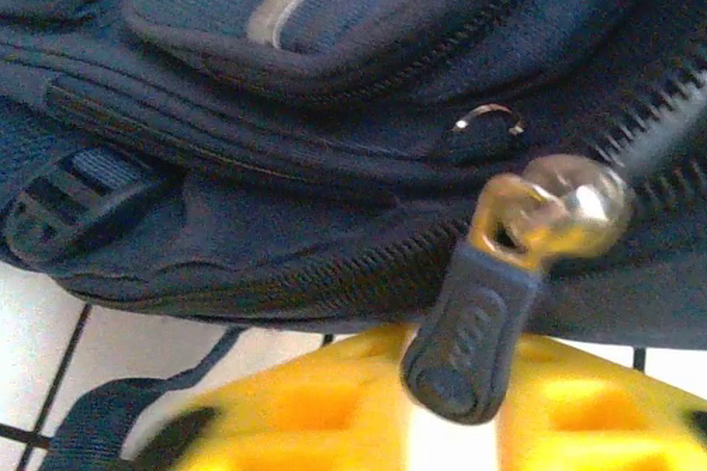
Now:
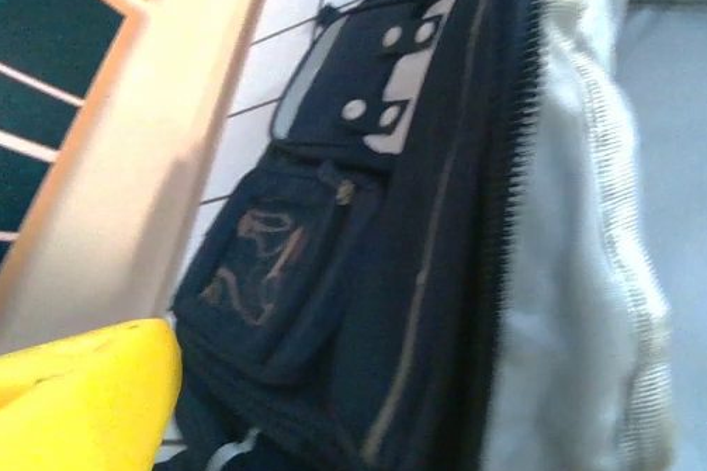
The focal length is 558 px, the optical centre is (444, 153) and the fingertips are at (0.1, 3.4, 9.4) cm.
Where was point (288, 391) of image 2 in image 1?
[50, 24]
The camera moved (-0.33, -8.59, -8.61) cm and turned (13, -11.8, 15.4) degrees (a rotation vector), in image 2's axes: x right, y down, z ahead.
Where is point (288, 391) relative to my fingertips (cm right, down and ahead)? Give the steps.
Same point in image 1: (50, 24)
Lens distortion: small
Corrected for the turn = (50, 24) rotated by (-13, 11.8, -15.4) degrees = (202, 240)
Disparity in y = 240 - 391 = -151 px
Pixels from centre = 240 - 153 = 87 px
Depth = (focal length * move down - pixels from centre * move ahead) / disparity = (558 * (-8.59) - 87 * (-8.61)) / (-151) = (-4793.22 - (-749.07)) / (-151) = -4044.15 / (-151) = 26.8 cm
Right of the camera = (x - centre x) * depth / focal length = (288 - 444) * 26.8 / 558 = -7.5 cm
Down from the camera = (y - centre y) * depth / focal length = (391 - 153) * 26.8 / 558 = 11.4 cm
From the fingertips = (right, down, depth) - fingertips = (-7.5, 11.4, 26.8) - (0.1, 3.4, 9.4) = (-7.6, 8.0, 17.4) cm
Between the fingers? no
